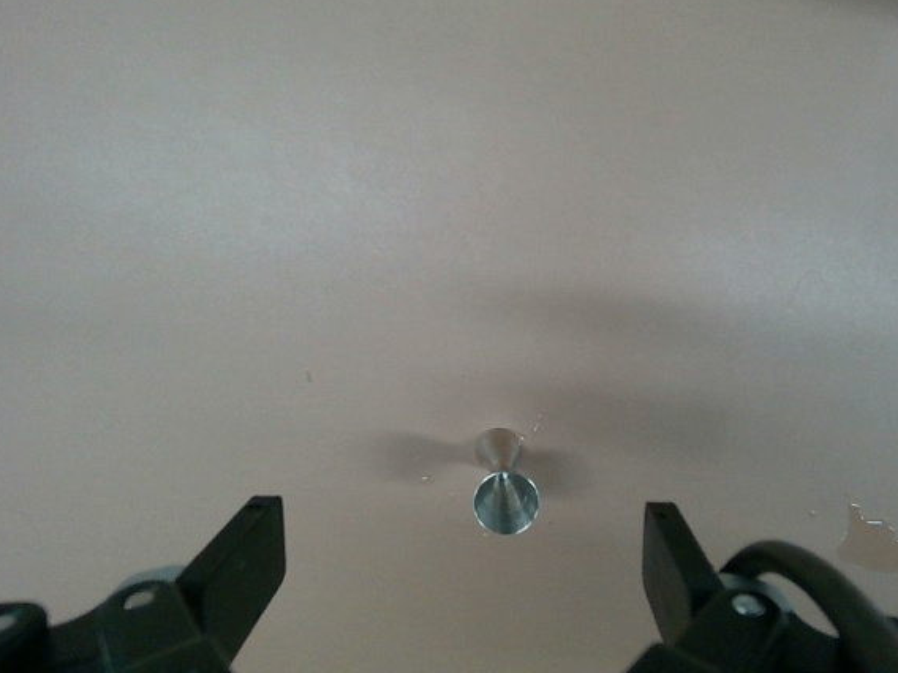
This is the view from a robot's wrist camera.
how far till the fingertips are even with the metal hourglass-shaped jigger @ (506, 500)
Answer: It's 28.8 centimetres.
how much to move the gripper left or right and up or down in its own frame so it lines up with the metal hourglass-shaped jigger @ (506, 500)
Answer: The gripper should go 1.3 centimetres to the right and 11.3 centimetres down.
